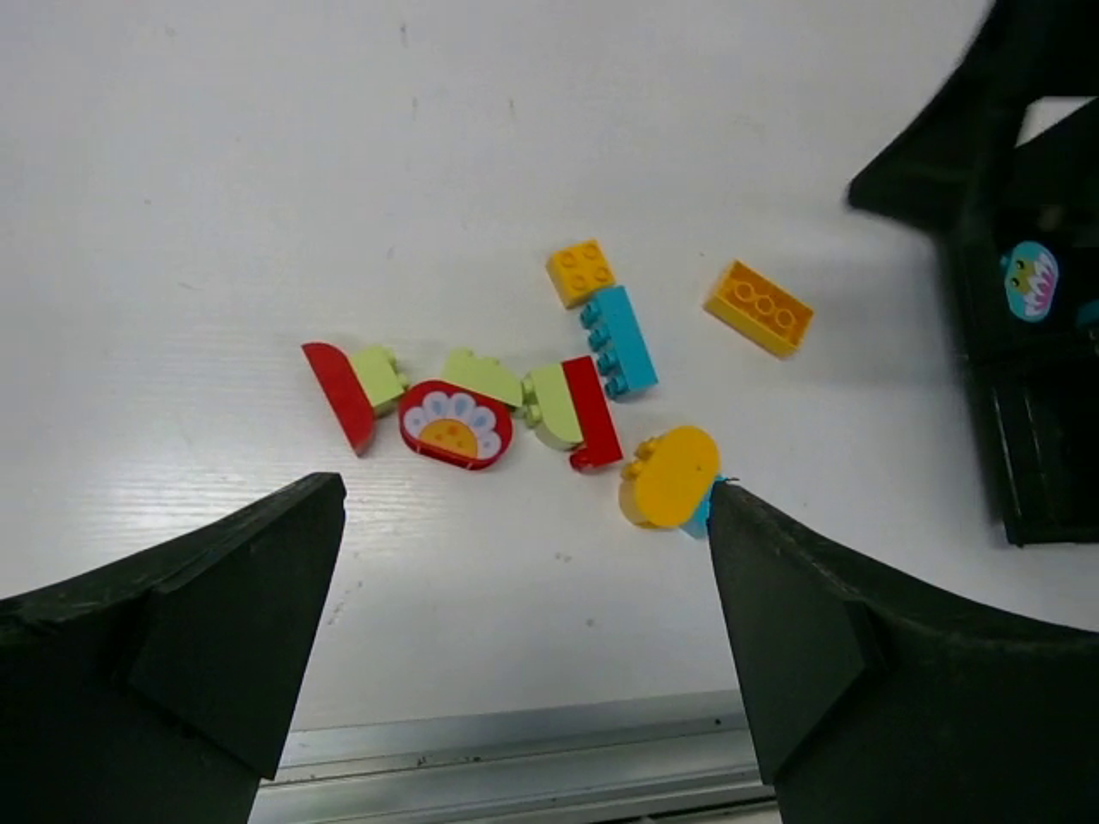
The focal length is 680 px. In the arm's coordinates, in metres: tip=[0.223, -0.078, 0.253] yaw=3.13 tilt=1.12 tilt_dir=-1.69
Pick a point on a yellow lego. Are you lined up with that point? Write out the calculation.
Yellow lego: at (758, 308)
Going straight down, the gripper lands at: (446, 543)
Error right in the image ≈ 0.191 m
Error up in the image ≈ 0.150 m
Image right, in the arm's axes = (cos(yaw), sin(yaw)) = (cos(3.13), sin(3.13)) = (-1.000, 0.012)
Image up, in the arm's axes = (-sin(yaw), cos(yaw)) = (-0.012, -1.000)
Move = error right × image right + error up × image up = 0.191 × (-1.000, 0.012) + 0.150 × (-0.012, -1.000) = (-0.193, -0.148) m
Target = tip + move = (0.223, -0.078) + (-0.193, -0.148) = (0.030, -0.226) m
Length of the move = √((-0.193)² + (-0.148)²) = 0.243 m
Lined up (within 0.02 m)? 0.243 ≥ 0.02, so no
